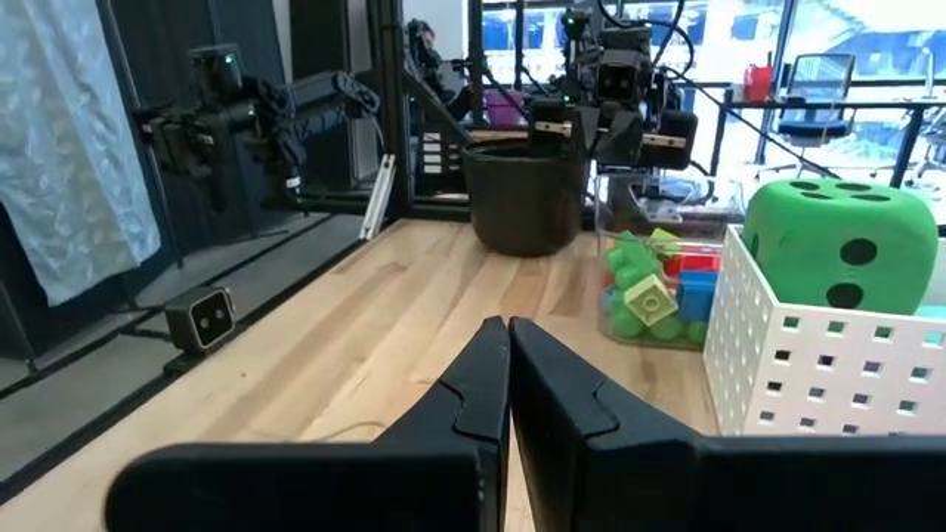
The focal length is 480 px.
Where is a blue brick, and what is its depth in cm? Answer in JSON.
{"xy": [698, 281], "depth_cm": 41.1}
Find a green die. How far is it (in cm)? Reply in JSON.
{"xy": [838, 235], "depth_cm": 26.0}
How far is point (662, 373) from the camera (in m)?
0.40
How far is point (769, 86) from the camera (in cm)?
330.1
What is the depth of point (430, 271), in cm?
60.6
